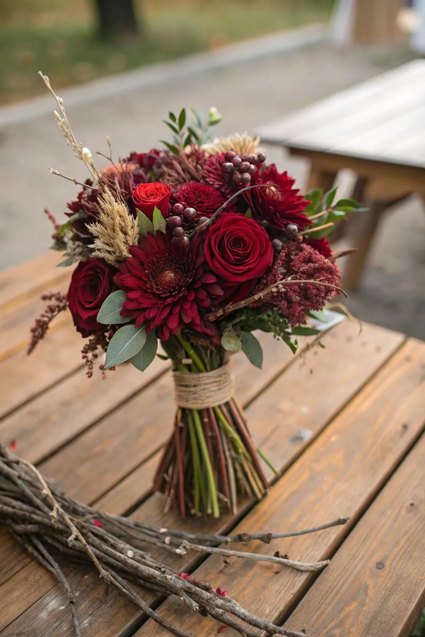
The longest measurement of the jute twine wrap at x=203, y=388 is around 0.06 m.
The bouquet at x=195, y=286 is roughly 0.26 m across.
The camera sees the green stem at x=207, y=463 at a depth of 0.96 m.
